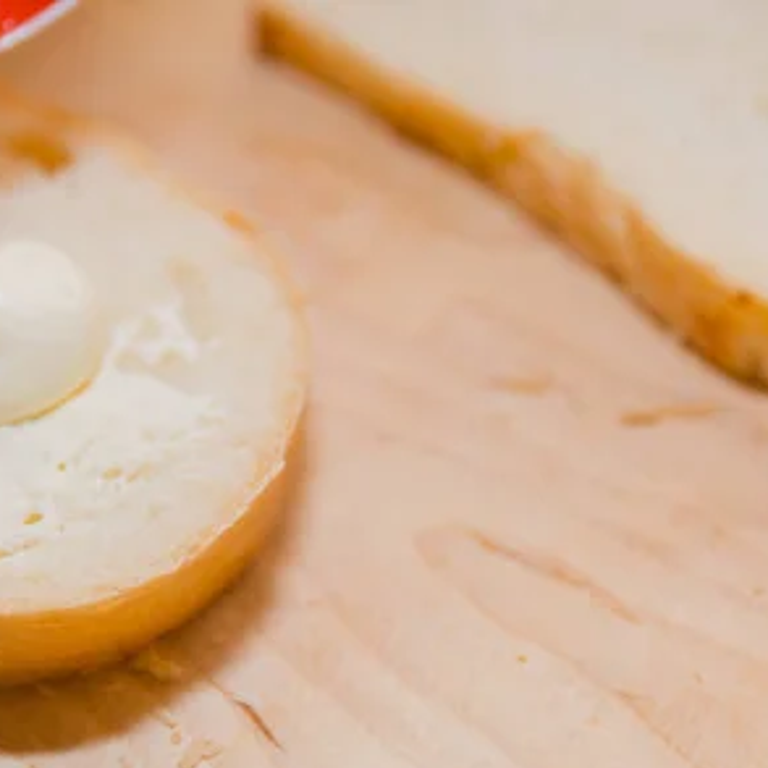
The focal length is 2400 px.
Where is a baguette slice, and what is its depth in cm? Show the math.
Pixel: (95, 460)
Opposite edges: (48, 114), (79, 669)
Span in pixels = √((79 - 48)² + (669 - 114)²) = 556 px
True span ≈ 7.0 cm
Distance from the camera = focal length · true span / span in pixels = 2400 · 7.0 / 556 = 30.2 cm
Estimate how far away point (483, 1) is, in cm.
36.7
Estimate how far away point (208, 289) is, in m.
0.318
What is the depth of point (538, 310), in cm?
34.6
